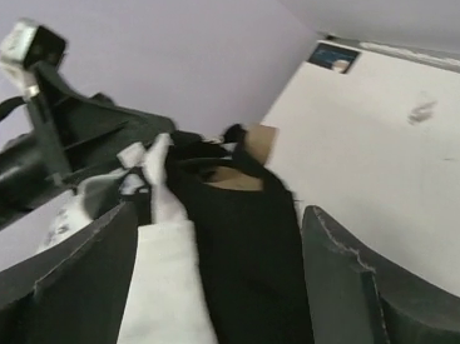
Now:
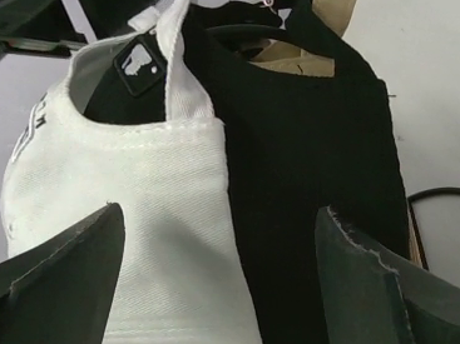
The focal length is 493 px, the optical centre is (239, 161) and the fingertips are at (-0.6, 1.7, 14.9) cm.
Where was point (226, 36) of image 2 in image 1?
[190, 166]
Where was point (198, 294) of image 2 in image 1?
[178, 339]
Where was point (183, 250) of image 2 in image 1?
[167, 309]
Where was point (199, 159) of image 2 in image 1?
[177, 247]
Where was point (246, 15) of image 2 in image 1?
[203, 150]
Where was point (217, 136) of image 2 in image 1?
[189, 231]
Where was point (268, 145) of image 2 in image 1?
[222, 237]
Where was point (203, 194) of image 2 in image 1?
[180, 270]
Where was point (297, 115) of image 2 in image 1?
[240, 216]
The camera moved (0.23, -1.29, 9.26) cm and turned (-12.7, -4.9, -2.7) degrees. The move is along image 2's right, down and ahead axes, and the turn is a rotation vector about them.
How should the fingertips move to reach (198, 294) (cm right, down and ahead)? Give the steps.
Same point in image 1: (178, 339)
Lens distortion: small
Without the rotation = (178, 339) rotated by (12.7, 4.9, 2.7) degrees = (217, 220)
Shift in y = 220 − 294 = -74 px
Pixels from centre = 220 − 161 = 59 px
Depth = (focal length × move down − pixels from centre × move ahead) ÷ shift = (493 × (-1.29) − 59 × 9.26) ÷ (-74) = (-635.97 − 546.34) ÷ (-74) = -1182.31 ÷ (-74) = 16.0 cm
Right of the camera = (x − centre x) × depth ÷ focal length = (198 − 239) × 16.0 ÷ 493 = -1.3 cm
Down from the camera = (y − centre y) × depth ÷ focal length = (294 − 161) × 16.0 ÷ 493 = 4.3 cm
Offset = (right, down, depth) − fingertips = (-1.3, 4.3, 16.0) − (-0.6, 1.7, 14.9) = (-0.7, 2.6, 1.1) cm
Would closing now pinch that exact spot? no
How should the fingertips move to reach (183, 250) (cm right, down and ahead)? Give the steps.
Same point in image 1: (167, 309)
Lens distortion: small
Without the rotation = (167, 309) rotated by (12.7, 4.9, 2.7) degrees = (208, 192)
Shift in y = 192 − 250 = -58 px
Pixels from centre = 192 − 161 = 31 px
Depth = (focal length × move down − pixels from centre × move ahead) ÷ shift = (493 × (-1.29) − 31 × 9.26) ÷ (-58) = (-635.97 − 287.06) ÷ (-58) = -923.03 ÷ (-58) = 15.9 cm
Right of the camera = (x − centre x) × depth ÷ focal length = (183 − 239) × 15.9 ÷ 493 = -1.8 cm
Down from the camera = (y − centre y) × depth ÷ focal length = (250 − 161) × 15.9 ÷ 493 = 2.9 cm
Offset = (right, down, depth) − fingertips = (-1.8, 2.9, 15.9) − (-0.6, 1.7, 14.9) = (-1.2, 1.2, 1.0) cm
Would closing now pinch that exact spot? maybe
